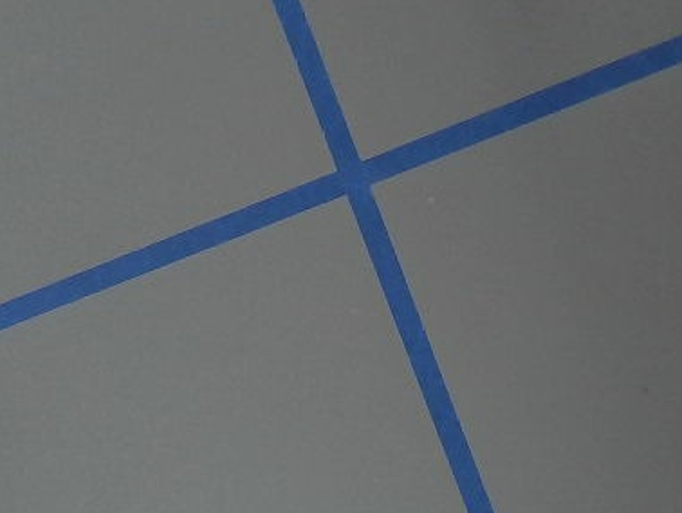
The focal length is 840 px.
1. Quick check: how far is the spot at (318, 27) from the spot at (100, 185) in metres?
0.106 m
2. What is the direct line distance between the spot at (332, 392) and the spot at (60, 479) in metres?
0.119 m
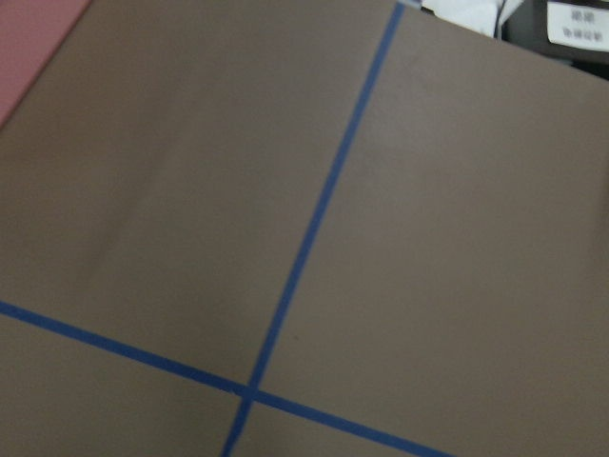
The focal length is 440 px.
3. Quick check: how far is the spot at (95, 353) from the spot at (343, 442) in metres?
0.224 m
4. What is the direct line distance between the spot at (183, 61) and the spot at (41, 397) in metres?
0.317 m
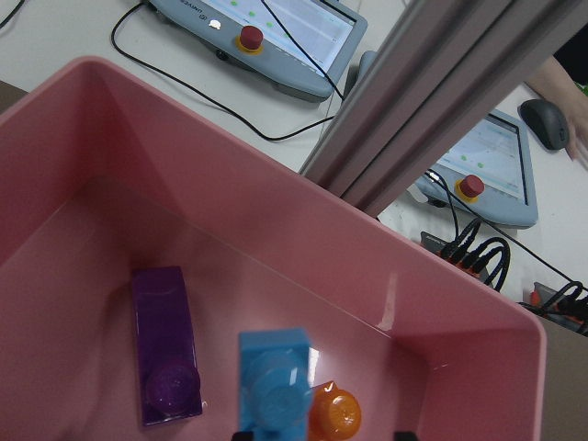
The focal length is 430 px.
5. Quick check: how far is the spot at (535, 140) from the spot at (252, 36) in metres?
0.539 m
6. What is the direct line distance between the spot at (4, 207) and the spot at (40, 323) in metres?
0.073 m
